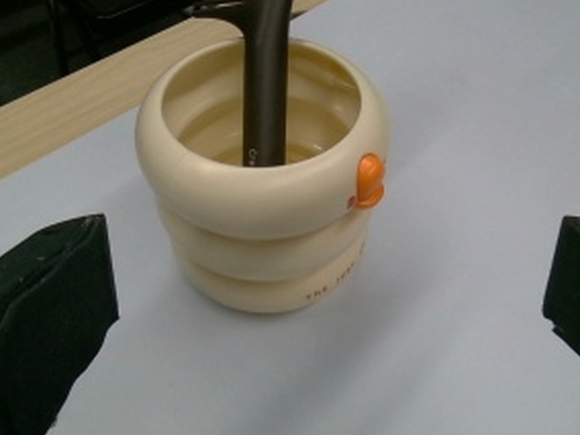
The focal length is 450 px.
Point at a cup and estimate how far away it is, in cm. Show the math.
Pixel: (266, 223)
Edges: (146, 175), (382, 175)
Apparent span = 382 - 146 = 236 px
Real span ≈ 8.7 cm
Depth = focal length × real span / apparent span = 450 × 8.7 / 236 = 16.6 cm
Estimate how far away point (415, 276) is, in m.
0.241
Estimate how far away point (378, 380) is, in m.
0.208
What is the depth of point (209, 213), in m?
0.160
